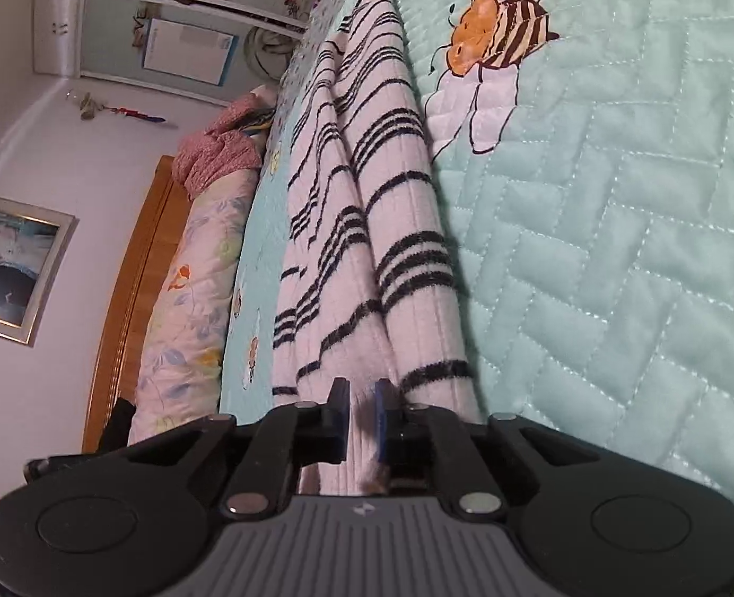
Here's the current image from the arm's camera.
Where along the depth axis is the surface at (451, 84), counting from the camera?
roughly 17.6 centimeters
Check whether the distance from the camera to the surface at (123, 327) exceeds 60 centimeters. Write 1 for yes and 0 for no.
1
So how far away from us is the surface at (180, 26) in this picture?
roughly 179.4 centimeters
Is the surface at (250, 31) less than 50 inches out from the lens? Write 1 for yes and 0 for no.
0
